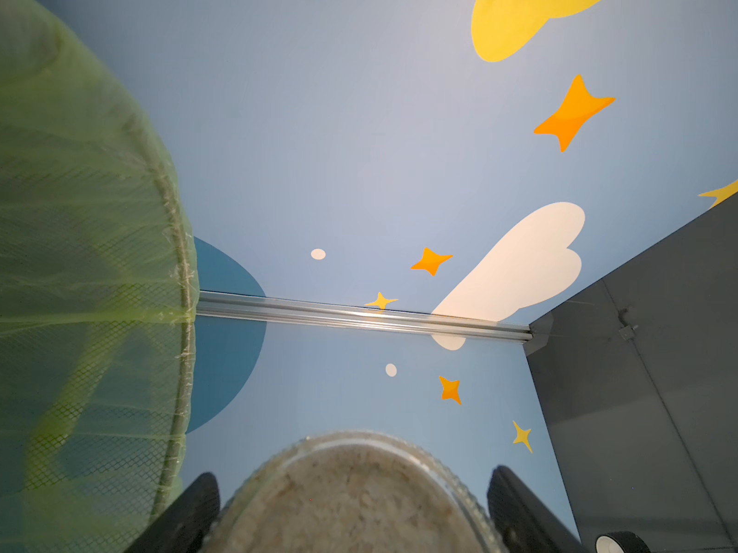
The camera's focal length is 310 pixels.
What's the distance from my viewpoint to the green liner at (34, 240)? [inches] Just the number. 6.2
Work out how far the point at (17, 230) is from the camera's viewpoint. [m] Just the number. 0.150
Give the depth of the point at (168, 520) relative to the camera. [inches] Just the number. 2.4
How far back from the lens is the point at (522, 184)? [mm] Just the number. 425
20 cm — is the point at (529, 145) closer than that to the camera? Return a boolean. False
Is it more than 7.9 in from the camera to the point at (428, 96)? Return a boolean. True
